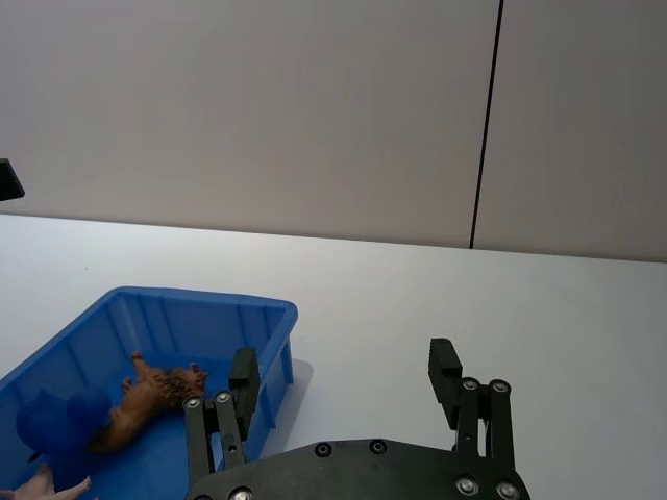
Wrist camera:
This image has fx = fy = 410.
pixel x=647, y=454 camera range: 0.29 meters.
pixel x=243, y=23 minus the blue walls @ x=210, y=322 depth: 0.12 meters.
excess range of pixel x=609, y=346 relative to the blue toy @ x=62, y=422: 0.11 meters.
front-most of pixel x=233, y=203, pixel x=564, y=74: Pixel x=564, y=74.
